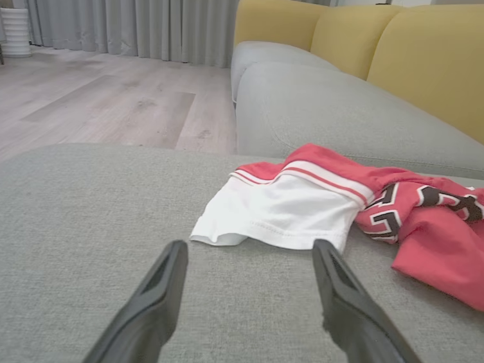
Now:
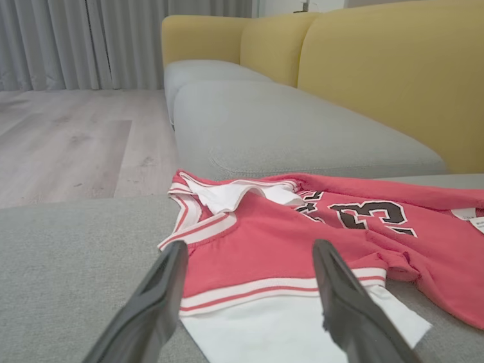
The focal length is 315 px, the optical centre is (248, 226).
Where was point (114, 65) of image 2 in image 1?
[186, 38]
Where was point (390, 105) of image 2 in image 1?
[464, 110]
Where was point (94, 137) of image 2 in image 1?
[158, 104]
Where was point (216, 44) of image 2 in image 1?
[289, 28]
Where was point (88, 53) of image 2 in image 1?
[164, 23]
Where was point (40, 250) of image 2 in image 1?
[119, 177]
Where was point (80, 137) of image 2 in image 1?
[145, 103]
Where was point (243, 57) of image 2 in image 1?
[315, 44]
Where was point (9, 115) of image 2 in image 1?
[84, 74]
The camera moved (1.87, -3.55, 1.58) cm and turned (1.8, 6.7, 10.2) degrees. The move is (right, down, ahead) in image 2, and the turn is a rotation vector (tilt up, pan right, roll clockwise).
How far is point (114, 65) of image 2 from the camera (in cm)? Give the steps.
Same point in image 1: (186, 38)
Lens distortion: small
With the camera's turn undone = (186, 38) rotated by (-1.8, -6.7, -10.2) degrees = (116, 62)
Shift in y = 62 - 65 = -3 px, too small to triangulate
Depth by eye ≈ 309.2 cm
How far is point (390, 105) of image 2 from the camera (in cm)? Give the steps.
Same point in image 1: (464, 110)
Lens distortion: too large to triangulate
Depth by eye ≈ 92.4 cm
